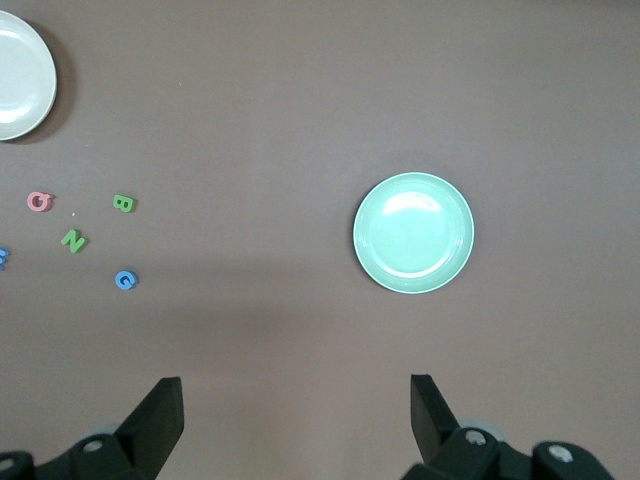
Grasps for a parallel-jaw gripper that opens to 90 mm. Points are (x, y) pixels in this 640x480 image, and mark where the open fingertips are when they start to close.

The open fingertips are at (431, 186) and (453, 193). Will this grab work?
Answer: No

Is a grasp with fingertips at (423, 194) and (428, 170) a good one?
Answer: Yes

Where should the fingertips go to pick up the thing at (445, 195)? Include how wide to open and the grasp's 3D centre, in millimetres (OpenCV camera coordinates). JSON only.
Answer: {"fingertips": [[405, 268], [410, 297]], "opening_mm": 51, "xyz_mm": [145, 69, 653]}

